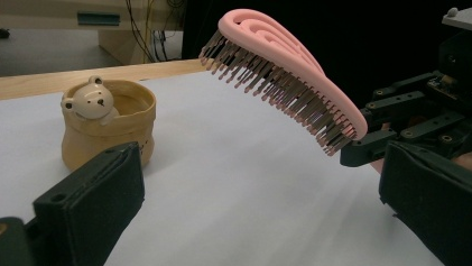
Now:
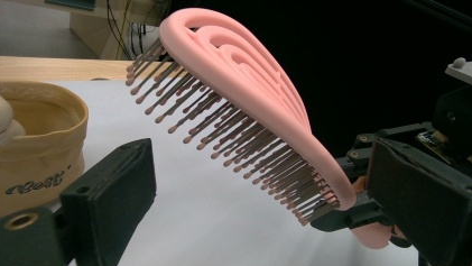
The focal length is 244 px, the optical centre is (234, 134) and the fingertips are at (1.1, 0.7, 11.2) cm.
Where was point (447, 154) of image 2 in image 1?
[454, 92]
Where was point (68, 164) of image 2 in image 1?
[146, 139]
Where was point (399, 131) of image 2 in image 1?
[411, 81]
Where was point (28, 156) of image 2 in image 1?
[122, 132]
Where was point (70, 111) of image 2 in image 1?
[139, 100]
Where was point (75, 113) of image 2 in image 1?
[144, 101]
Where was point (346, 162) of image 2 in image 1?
[365, 111]
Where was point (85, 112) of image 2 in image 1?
[153, 98]
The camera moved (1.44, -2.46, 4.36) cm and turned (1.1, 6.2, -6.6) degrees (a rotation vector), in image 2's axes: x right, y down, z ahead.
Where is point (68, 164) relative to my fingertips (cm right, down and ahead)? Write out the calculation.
In image 1: (146, 139)
Lens distortion: small
Corrected for the turn = (146, 139) rotated by (-1.1, -6.2, 6.6) degrees = (115, 132)
Shift in x = 115 − 68 = 47 px
Pixels from centre = 115 − 234 = -119 px
Depth = (focal length × move right − pixels from centre × move ahead) ÷ shift = (244 × 1.44 − (-119) × 4.36) ÷ 47 = (351.36 − (-518.84)) ÷ 47 = 870.2 ÷ 47 = 18.5 cm
Right of the camera = (x − centre x) × depth ÷ focal length = (68 − 234) × 18.5 ÷ 244 = -12.6 cm
Down from the camera = (y − centre y) × depth ÷ focal length = (164 − 134) × 18.5 ÷ 244 = 2.3 cm
Offset = (right, down, depth) − fingertips = (-12.6, 2.3, 18.5) − (1.1, 0.7, 11.2) = (-13.7, 1.6, 7.3) cm
Between the fingers? no
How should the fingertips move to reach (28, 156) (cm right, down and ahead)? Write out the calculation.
In image 1: (122, 132)
Lens distortion: small
Corrected for the turn = (122, 132) rotated by (-1.1, -6.2, 6.6) degrees = (89, 122)
Shift in x = 89 − 28 = 61 px
Pixels from centre = 89 − 234 = -145 px
Depth = (focal length × move right − pixels from centre × move ahead) ÷ shift = (244 × 1.44 − (-145) × 4.36) ÷ 61 = (351.36 − (-632.2)) ÷ 61 = 983.56 ÷ 61 = 16.1 cm
Right of the camera ≈ -13.8 cm
Down from the camera ≈ 1.5 cm
Offset = (right, down, depth) − fingertips = (-13.8, 1.5, 16.1) − (1.1, 0.7, 11.2) = (-14.9, 0.8, 4.9) cm
Between the fingers? no
